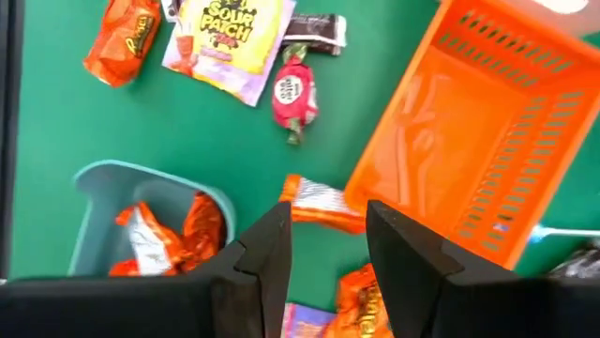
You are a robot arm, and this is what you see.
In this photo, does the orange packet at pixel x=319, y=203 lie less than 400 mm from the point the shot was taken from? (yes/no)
yes
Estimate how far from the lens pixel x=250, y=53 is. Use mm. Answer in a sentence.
The depth is 222 mm.
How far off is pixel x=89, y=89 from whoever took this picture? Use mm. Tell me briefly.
Approximately 239 mm.
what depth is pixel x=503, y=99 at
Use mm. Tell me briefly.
237 mm.
